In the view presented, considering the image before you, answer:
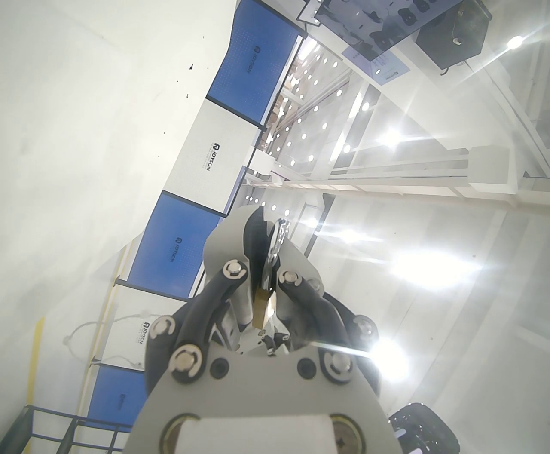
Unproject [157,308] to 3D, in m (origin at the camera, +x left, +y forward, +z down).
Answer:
(1.849, 3.382, 1.371)

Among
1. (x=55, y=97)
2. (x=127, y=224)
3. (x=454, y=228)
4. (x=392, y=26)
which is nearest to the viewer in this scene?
(x=55, y=97)

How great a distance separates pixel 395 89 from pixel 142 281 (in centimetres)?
469.8

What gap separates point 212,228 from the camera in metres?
3.16

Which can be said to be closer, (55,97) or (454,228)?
(55,97)

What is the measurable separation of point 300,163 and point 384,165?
4.08m

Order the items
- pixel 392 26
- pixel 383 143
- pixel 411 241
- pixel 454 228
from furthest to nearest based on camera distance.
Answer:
1. pixel 383 143
2. pixel 411 241
3. pixel 454 228
4. pixel 392 26

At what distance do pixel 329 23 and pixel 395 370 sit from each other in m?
5.10

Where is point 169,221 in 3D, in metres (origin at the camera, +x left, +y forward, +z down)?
(1.442, 2.998, -0.083)

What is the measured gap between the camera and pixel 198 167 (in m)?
2.90

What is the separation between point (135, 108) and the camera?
23.3 cm

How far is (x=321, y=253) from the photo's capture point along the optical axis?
6.00 meters

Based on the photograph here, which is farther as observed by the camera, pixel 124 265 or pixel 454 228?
pixel 454 228

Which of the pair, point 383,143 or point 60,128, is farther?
point 383,143

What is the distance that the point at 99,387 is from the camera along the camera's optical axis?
3.41 meters

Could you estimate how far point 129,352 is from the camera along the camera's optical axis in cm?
344.0

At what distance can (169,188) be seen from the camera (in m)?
2.89

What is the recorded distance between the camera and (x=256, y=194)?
1070.3 centimetres

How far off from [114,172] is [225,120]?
2939 mm

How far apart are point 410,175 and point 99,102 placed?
5187 mm

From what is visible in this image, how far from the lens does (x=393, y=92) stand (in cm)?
282.0

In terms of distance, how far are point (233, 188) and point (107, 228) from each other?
2850 millimetres

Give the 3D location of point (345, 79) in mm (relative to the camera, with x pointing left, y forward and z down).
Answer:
(-2355, 5965, -4417)
